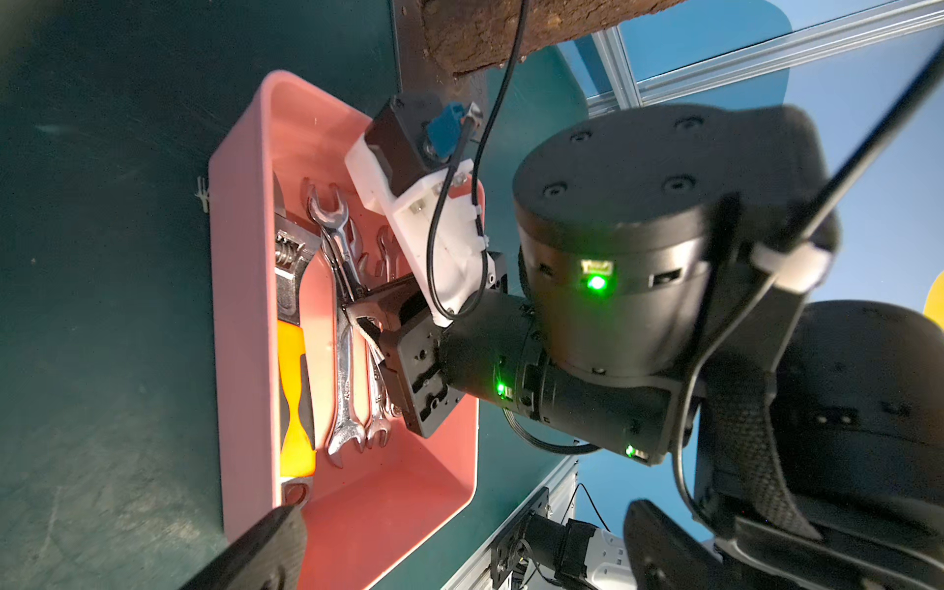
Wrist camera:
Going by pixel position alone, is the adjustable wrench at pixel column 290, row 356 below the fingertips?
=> no
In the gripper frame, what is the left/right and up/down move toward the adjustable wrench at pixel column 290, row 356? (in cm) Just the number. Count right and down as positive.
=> -10.8, 2.9
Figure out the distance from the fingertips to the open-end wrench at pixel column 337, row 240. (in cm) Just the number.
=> 18.5
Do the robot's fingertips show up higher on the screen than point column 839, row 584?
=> yes
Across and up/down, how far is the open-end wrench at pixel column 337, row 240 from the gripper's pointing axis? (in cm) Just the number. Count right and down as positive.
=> -9.0, -2.2
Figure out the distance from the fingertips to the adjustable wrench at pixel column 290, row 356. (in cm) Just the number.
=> 15.3
